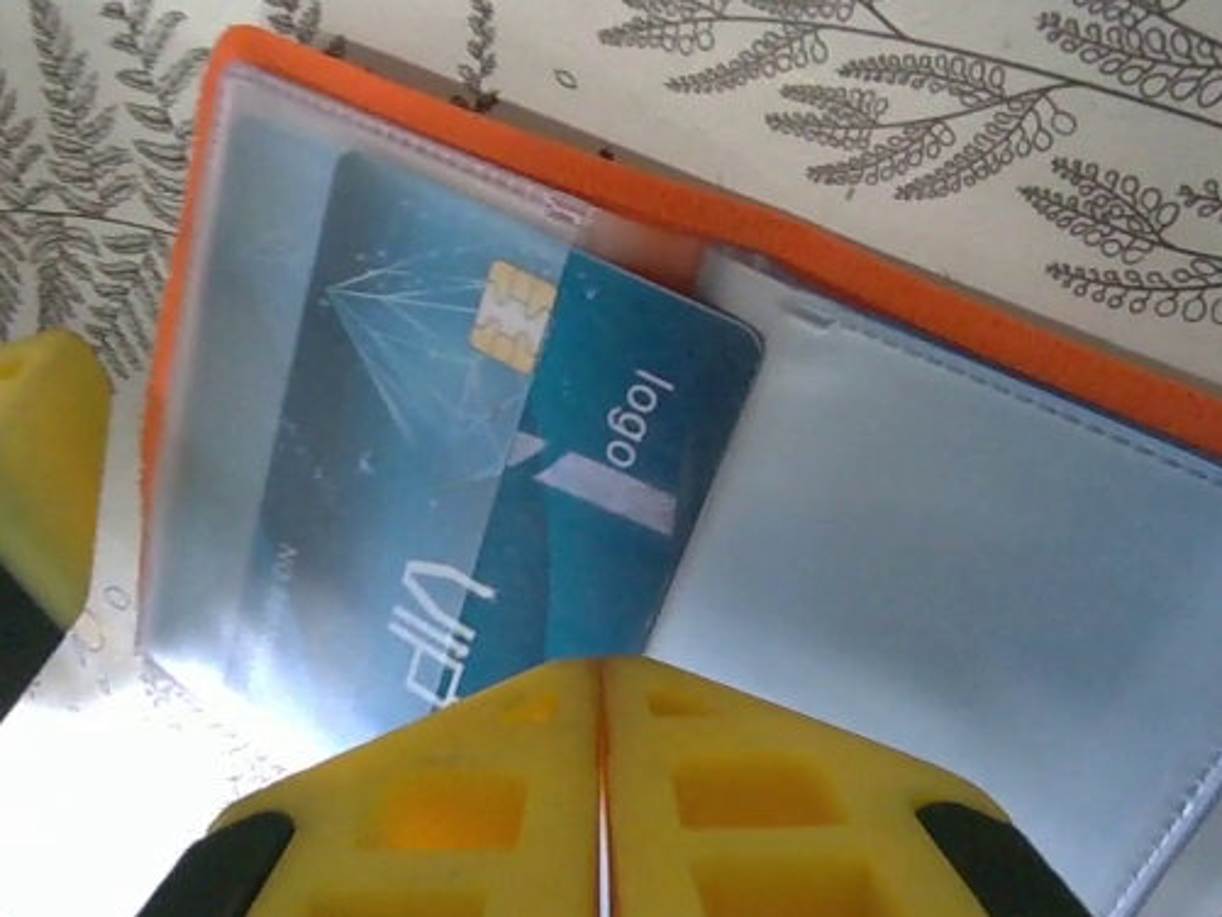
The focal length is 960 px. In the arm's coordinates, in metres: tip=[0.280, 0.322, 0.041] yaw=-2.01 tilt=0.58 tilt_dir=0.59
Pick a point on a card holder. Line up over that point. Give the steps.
Card holder: pixel (1001, 584)
Where the gripper would land: (676, 630)
Error right in the picture ≈ 0.034 m
Error up in the picture ≈ 0.010 m
Picture right, in the arm's axes = (cos(yaw), sin(yaw)) = (cos(-2.01), sin(-2.01)) = (-0.425, -0.905)
Picture up, in the arm's axes = (-sin(yaw), cos(yaw)) = (0.905, -0.425)
Move = error right × picture right + error up × picture up = 0.034 × (-0.425, -0.905) + 0.010 × (0.905, -0.425) = (-0.005, -0.035) m
Goal = tip + move = (0.280, 0.322) + (-0.005, -0.035) = (0.275, 0.287) m
Distance to move = √((-0.005)² + (-0.035)²) = 0.035 m
Lined up already (within 0.02 m)? 0.035 ≥ 0.02, so no
